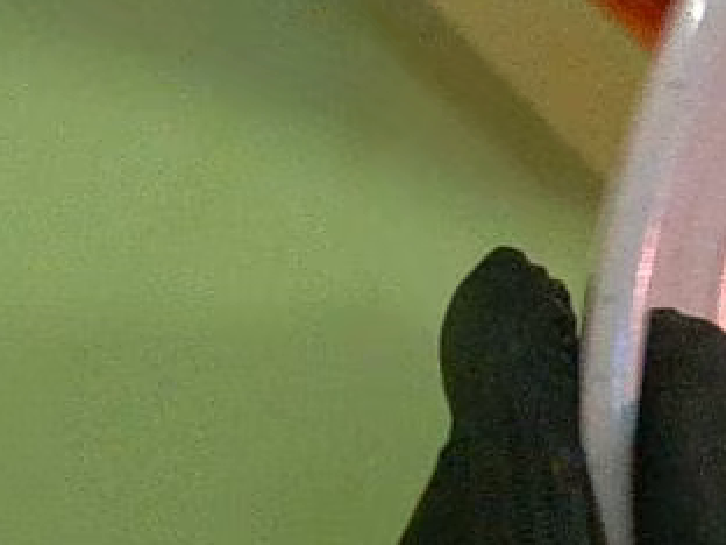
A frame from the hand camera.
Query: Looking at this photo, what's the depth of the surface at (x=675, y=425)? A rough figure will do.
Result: 3 in
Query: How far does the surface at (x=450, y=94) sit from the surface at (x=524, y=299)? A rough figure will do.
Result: 5 in
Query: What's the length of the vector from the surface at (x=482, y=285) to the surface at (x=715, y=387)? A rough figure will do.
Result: 1 in
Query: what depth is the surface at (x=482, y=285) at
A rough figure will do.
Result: 3 in
